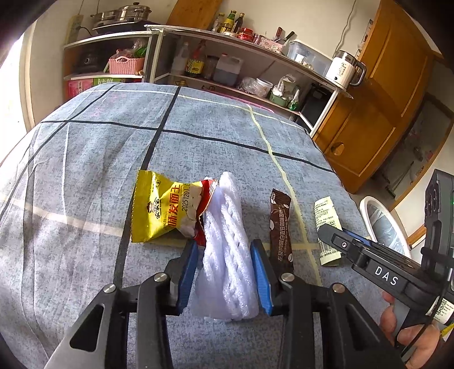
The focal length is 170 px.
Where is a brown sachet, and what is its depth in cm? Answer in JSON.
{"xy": [281, 257], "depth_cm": 13.9}
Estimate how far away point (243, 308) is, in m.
0.087
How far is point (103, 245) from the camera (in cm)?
10.3
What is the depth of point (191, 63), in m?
0.880
